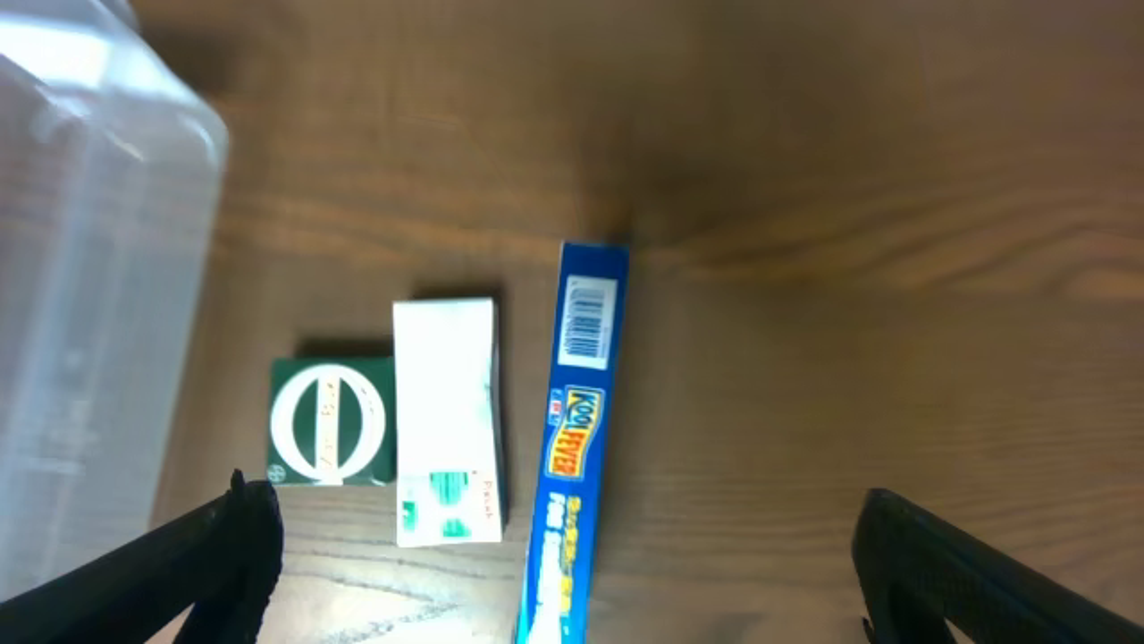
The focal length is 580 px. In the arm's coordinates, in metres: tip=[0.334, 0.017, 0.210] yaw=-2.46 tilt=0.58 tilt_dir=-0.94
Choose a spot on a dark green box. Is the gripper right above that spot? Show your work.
Dark green box: at (331, 394)
Spot straight below the gripper: (557, 463)
Error right in the picture ≈ -0.112 m
Error up in the picture ≈ 0.025 m
Picture right, in the arm's axes = (cos(yaw), sin(yaw)) = (cos(-2.46), sin(-2.46)) = (-0.777, -0.630)
Picture up, in the arm's axes = (-sin(yaw), cos(yaw)) = (0.630, -0.777)
Move = error right × picture right + error up × picture up = -0.112 × (-0.777, -0.630) + 0.025 × (0.630, -0.777) = (0.103, 0.051) m
Goal = tip + move = (0.334, 0.017) + (0.103, 0.051) = (0.437, 0.068) m
Distance to move = √(0.103² + 0.051²) = 0.115 m
Lined up (within 0.02 m)? 0.115 ≥ 0.02, so no
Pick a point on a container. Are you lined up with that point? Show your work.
Container: at (113, 136)
Spot straight below the gripper: (557, 463)
Error right in the picture ≈ -0.254 m
Error up in the picture ≈ 0.170 m
Picture right, in the arm's axes = (cos(yaw), sin(yaw)) = (cos(-2.46), sin(-2.46)) = (-0.777, -0.630)
Picture up, in the arm's axes = (-sin(yaw), cos(yaw)) = (0.630, -0.777)
Move = error right × picture right + error up × picture up = -0.254 × (-0.777, -0.630) + 0.170 × (0.630, -0.777) = (0.304, 0.028) m
Goal = tip + move = (0.334, 0.017) + (0.304, 0.028) = (0.638, 0.045) m
Distance to move = √(0.304² + 0.028²) = 0.305 m
Lined up (within 0.02 m)? 0.305 ≥ 0.02, so no
